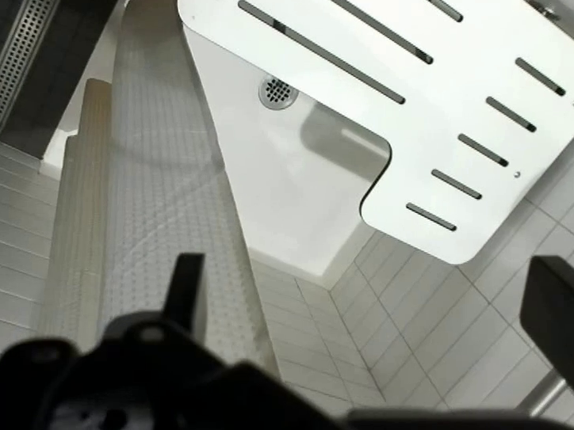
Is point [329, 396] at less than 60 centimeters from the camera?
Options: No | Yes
No
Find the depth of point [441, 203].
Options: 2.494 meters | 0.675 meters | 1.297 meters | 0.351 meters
1.297 meters
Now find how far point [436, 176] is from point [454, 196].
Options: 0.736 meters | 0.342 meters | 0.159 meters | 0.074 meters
0.074 meters
